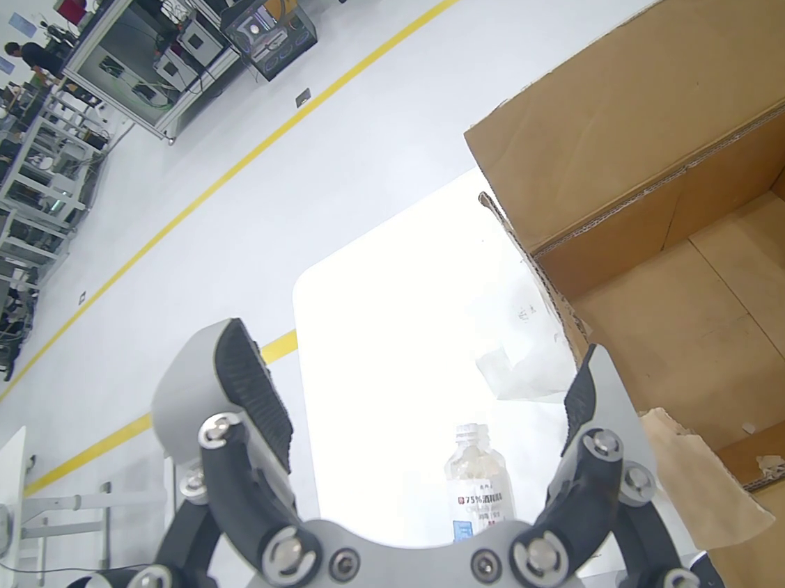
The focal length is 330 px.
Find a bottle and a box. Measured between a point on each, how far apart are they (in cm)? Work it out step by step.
Bottle: at (478, 484), depth ≈ 42.6 cm
Box: at (685, 181), depth ≈ 28.4 cm
Offset across the image ≈ 37.1 cm
Depth offset = 42.6 - 28.4 = 14.2 cm
Distance = √(offset across the image² + depth offset²) = √(37.1² + 14.2²) = 39.7 cm
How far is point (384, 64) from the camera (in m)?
1.812
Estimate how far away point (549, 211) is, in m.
0.294
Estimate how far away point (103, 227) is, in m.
3.139
